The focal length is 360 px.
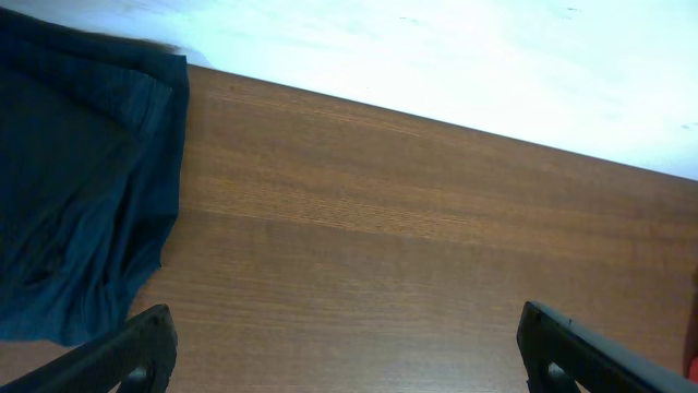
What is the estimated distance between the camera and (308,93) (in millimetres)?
400

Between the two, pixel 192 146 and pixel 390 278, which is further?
pixel 390 278

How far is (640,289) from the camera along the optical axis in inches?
19.45

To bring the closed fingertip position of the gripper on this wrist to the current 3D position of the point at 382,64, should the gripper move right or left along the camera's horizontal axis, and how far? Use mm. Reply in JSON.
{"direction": "right", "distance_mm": 31}

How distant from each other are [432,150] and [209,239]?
0.893 feet

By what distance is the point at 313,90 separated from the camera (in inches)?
15.67

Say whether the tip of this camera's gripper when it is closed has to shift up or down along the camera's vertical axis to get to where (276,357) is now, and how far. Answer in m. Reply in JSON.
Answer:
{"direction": "down", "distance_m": 0.121}

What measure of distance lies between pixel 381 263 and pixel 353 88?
7.62 inches

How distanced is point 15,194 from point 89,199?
0.140ft

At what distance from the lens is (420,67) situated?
33.7 cm

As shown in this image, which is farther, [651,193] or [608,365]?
[651,193]

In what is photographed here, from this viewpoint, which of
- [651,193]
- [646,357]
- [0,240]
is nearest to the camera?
[0,240]

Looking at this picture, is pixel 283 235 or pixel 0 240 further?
pixel 283 235

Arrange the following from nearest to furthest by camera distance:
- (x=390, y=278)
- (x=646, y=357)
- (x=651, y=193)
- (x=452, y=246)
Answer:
(x=390, y=278), (x=452, y=246), (x=646, y=357), (x=651, y=193)

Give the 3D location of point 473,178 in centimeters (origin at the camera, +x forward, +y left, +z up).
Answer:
(44.4, -15.5, 2.4)

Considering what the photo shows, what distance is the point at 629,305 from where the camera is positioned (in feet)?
1.584

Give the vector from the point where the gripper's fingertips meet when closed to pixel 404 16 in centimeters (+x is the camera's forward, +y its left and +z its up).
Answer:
(18.0, -4.3, 17.5)

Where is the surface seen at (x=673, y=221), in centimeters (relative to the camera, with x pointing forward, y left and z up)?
(53.8, -49.6, -3.6)

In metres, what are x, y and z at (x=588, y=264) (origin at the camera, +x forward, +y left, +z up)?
(0.474, -0.321, -0.091)

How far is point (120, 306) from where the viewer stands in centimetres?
29.3

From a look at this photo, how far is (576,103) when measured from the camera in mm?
374

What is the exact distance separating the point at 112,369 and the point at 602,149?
22.83 inches

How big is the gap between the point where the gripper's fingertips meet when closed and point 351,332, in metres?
0.291

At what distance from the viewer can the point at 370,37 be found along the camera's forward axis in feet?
0.995

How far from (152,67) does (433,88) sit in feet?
0.895

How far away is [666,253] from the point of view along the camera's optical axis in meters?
0.521

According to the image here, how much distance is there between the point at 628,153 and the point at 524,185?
16.6 centimetres
